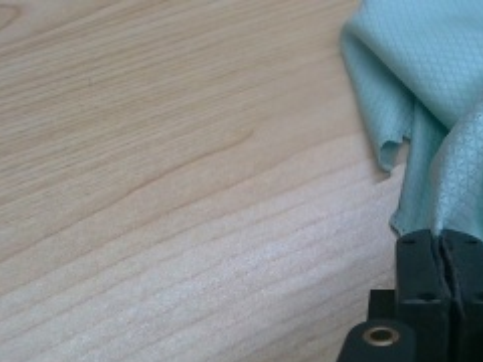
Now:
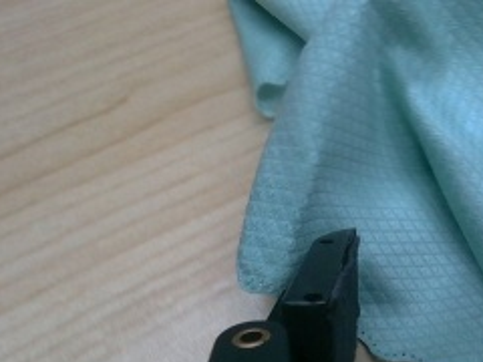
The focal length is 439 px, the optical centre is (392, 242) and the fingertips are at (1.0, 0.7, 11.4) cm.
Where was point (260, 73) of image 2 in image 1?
[383, 130]
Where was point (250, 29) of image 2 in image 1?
[366, 75]
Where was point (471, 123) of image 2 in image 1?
out of view
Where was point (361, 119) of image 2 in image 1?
[477, 195]
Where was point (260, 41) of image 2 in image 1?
[377, 93]
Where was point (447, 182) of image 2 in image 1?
out of view
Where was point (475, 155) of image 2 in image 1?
out of view
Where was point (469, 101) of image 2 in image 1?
out of view
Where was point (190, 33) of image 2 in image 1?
[303, 68]
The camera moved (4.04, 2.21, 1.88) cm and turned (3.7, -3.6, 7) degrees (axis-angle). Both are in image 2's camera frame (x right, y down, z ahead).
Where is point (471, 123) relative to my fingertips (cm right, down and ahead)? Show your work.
In image 1: out of view, so can't triangulate
Depth by eye ≈ 12.0 cm
Right of the camera = (x - centre x) * depth / focal length = (471 - 392) * 12.0 / 439 = 2.2 cm
Down from the camera = (y - centre y) * depth / focal length = (123 - 242) * 12.0 / 439 = -3.3 cm
Offset = (right, down, depth) - fingertips = (2.2, -3.3, 12.0) - (1.0, 0.7, 11.4) = (1.2, -4.0, 0.6) cm
Between the fingers? no
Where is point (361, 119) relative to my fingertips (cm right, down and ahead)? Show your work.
In image 1: (477, 195)
Lens distortion: small
Without the rotation = (477, 195) rotated by (-3.7, 3.6, -7) degrees = (501, 211)
Disparity in x = 501 - 361 = 140 px
Pixels from centre = 501 - 392 = 109 px
Depth = (focal length * move right - pixels from centre * move ahead) / disparity = (439 * 4.04 - 109 * 1.88) / 140 = (1773.56 - 204.92) / 140 = 1568.64 / 140 = 11.2 cm
Right of the camera = (x - centre x) * depth / focal length = (361 - 392) * 11.2 / 439 = -0.8 cm
Down from the camera = (y - centre y) * depth / focal length = (119 - 242) * 11.2 / 439 = -3.1 cm
Offset = (right, down, depth) - fingertips = (-0.8, -3.1, 11.2) - (1.0, 0.7, 11.4) = (-1.8, -3.8, -0.2) cm
Between the fingers? no
